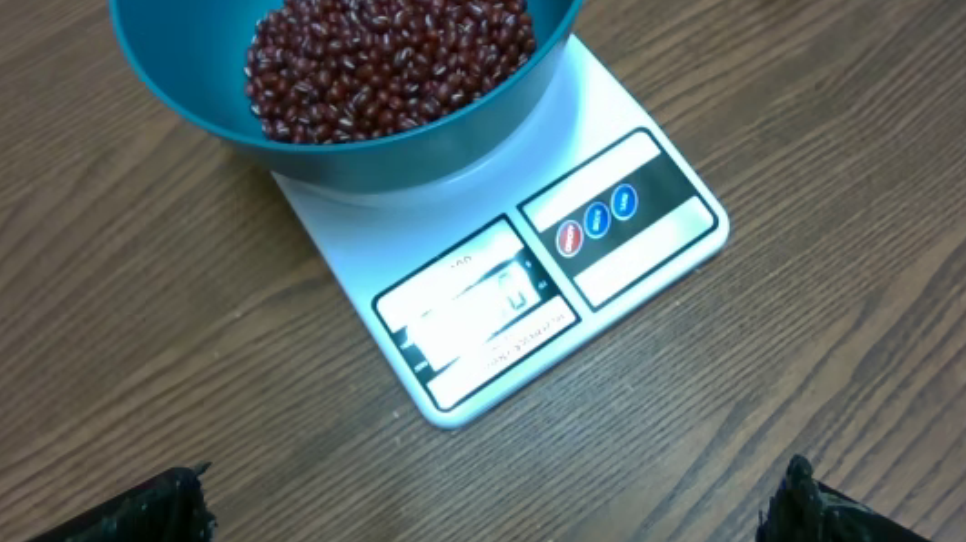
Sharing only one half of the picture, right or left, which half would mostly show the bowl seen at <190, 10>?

left

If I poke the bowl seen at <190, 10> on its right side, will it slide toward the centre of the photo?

no

